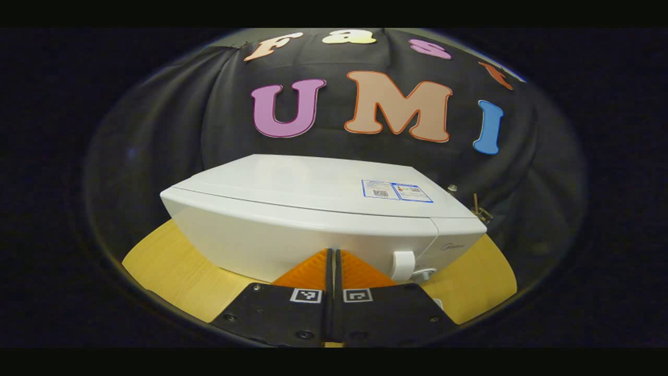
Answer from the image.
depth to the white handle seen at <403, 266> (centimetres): 13.0
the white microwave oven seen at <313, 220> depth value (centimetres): 13.1
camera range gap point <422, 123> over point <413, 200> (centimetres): 28.6
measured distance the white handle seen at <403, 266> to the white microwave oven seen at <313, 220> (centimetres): 9.7
